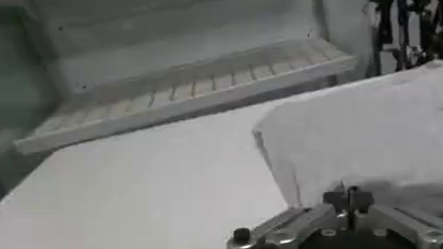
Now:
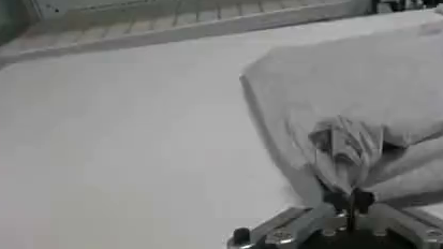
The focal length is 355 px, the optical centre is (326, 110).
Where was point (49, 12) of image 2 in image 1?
[78, 89]
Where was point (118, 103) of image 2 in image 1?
[156, 184]
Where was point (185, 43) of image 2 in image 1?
[208, 117]
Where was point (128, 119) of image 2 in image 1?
[167, 200]
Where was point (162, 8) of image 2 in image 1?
[180, 76]
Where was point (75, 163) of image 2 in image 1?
[126, 248]
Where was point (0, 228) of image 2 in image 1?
out of view
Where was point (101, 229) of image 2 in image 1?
out of view
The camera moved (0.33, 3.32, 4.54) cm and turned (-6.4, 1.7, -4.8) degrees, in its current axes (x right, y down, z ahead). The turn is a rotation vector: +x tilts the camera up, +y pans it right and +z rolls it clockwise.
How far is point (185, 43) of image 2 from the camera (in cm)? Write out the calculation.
Same point in image 1: (208, 117)
Lens distortion: small
With the camera's turn undone = (208, 117) rotated by (6.4, -1.7, 4.8) degrees = (197, 67)
Disparity in y = 67 − 43 = 24 px
Pixels from centre = 67 − 110 = -43 px
Depth = (focal length × move down − pixels from centre × move ahead) / disparity = (355 × 3.32 − (-43) × 4.54) / 24 = (1178.6 − (-195.22)) / 24 = 1373.82 / 24 = 57.2 cm
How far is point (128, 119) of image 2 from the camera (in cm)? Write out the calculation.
Same point in image 1: (167, 200)
Lens distortion: small
With the camera's turn undone = (167, 200) rotated by (6.4, -1.7, 4.8) degrees = (152, 146)
Disparity in y = 146 − 119 = 27 px
Pixels from centre = 146 − 110 = 36 px
Depth = (focal length × move down − pixels from centre × move ahead) / disparity = (355 × 3.32 − 36 × 4.54) / 27 = (1178.6 − 163.44) / 27 = 1015.16 / 27 = 37.6 cm
